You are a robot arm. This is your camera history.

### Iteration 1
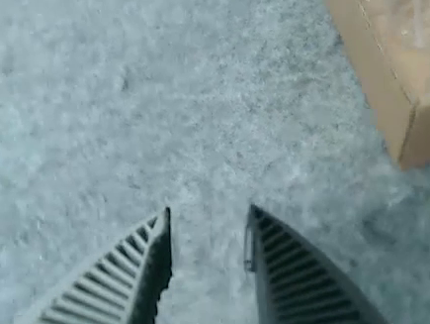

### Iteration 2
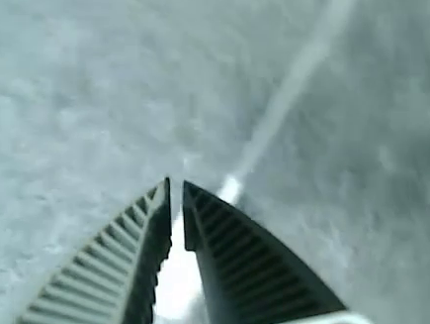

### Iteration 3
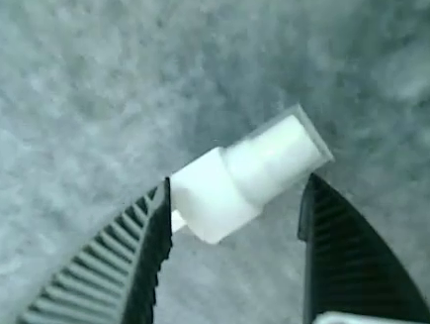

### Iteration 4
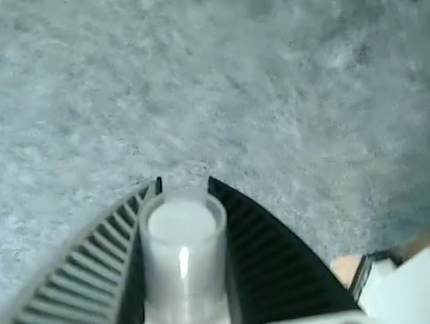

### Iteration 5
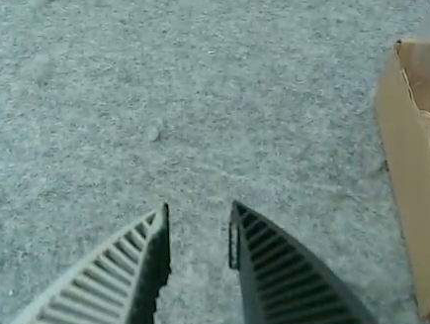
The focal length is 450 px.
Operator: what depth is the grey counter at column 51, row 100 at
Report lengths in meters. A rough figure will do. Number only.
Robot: 0.34
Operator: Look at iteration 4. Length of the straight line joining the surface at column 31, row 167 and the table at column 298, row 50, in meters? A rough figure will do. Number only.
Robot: 0.15
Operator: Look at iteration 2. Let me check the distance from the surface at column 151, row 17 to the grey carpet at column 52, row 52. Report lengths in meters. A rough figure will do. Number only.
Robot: 0.04
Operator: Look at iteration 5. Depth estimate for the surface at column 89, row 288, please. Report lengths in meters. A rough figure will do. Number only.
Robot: 0.10
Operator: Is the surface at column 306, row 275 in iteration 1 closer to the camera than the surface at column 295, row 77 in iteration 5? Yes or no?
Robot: Yes
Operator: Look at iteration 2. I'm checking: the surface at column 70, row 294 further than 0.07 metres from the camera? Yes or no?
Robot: Yes
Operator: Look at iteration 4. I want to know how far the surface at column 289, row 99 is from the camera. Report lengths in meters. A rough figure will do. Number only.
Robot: 0.21
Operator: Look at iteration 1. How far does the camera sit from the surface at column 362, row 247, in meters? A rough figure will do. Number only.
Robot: 0.19
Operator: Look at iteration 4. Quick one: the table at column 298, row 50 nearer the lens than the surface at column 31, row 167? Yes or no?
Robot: Yes
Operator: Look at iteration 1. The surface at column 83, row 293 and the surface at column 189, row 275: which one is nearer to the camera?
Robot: surface at column 83, row 293
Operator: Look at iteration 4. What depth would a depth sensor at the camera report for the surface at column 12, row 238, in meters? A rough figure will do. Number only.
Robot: 0.25
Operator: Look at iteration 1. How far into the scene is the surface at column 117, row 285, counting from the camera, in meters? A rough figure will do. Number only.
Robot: 0.09
